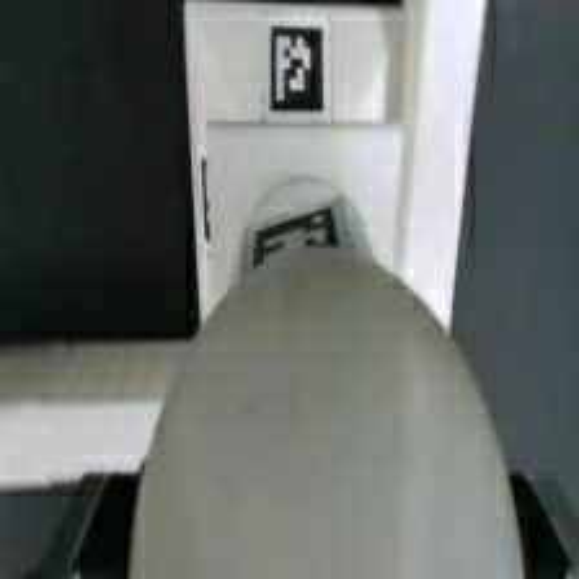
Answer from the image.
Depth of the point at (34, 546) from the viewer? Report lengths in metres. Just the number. 0.223
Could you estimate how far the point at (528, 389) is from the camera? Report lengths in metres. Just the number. 0.216
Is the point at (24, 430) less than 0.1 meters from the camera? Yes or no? no
